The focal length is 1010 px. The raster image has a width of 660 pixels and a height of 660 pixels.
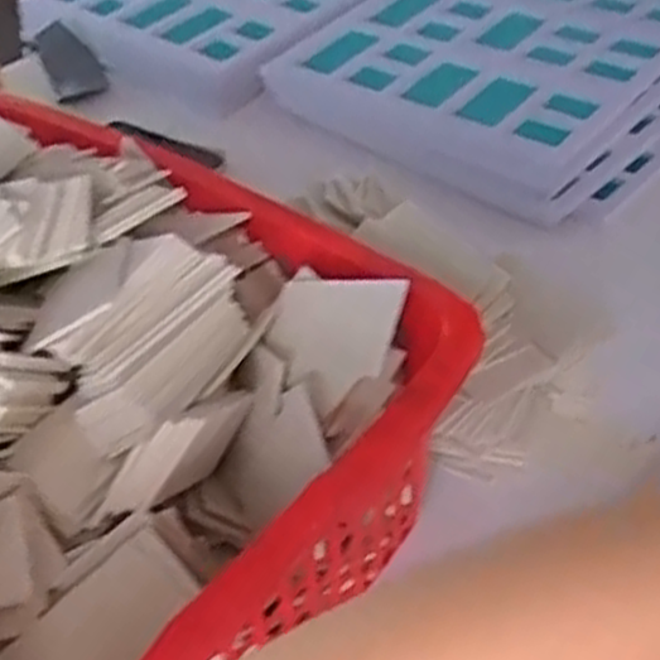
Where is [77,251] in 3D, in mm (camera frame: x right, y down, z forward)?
(-136, -42, 561)

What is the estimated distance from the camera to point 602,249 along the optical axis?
0.841 metres

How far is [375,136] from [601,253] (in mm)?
239

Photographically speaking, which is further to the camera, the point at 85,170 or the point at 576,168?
the point at 576,168

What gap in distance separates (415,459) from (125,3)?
0.806 metres

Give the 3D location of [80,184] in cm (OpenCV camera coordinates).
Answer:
(-14.0, -8.2, 58.6)

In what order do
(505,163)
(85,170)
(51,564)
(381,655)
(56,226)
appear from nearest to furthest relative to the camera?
1. (381,655)
2. (51,564)
3. (56,226)
4. (85,170)
5. (505,163)

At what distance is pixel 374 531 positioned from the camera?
581 mm

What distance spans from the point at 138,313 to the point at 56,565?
0.136 meters

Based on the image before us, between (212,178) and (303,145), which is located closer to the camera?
(212,178)

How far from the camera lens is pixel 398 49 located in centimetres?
103.6

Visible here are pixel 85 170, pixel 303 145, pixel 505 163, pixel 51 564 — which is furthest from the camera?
pixel 303 145

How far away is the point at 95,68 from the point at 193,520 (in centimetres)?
73.1

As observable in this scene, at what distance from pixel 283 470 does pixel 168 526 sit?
0.211 ft

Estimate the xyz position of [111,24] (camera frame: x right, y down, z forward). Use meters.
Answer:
(-0.234, -0.330, 1.126)

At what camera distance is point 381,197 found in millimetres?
682

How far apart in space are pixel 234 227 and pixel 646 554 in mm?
420

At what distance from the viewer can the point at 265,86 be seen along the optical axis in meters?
1.042

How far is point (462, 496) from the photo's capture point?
0.687 meters

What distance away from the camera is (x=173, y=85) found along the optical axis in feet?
3.632

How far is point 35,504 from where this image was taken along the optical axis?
19.49 inches

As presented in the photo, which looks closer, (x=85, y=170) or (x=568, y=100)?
(x=85, y=170)

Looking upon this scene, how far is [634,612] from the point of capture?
0.263 meters
